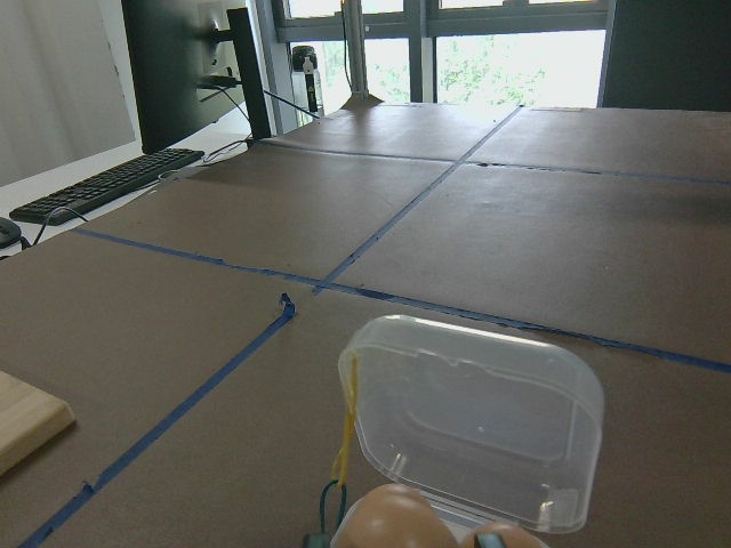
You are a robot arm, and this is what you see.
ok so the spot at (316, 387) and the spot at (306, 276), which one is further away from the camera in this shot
The spot at (306, 276)

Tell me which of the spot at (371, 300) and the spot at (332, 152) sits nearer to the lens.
The spot at (371, 300)

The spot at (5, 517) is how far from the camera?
Approx. 12.1 inches

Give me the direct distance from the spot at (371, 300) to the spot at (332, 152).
Approx. 20.2 inches

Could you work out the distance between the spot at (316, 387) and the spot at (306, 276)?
Approx. 6.9 inches

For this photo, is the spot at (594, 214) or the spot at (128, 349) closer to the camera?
The spot at (128, 349)

